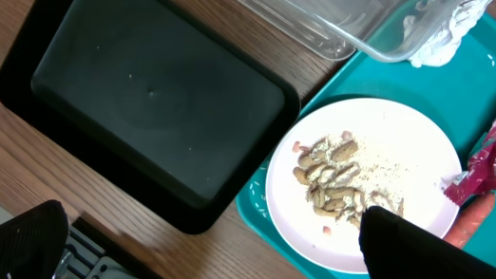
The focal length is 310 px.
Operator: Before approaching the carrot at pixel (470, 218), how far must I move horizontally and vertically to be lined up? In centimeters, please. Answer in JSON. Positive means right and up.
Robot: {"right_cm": 25.3, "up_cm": -15.8}
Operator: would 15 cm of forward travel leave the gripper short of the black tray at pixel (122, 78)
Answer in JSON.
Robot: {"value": true}
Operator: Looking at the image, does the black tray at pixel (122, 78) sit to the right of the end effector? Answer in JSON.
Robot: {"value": false}
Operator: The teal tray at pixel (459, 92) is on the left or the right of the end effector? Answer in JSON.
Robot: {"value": "right"}
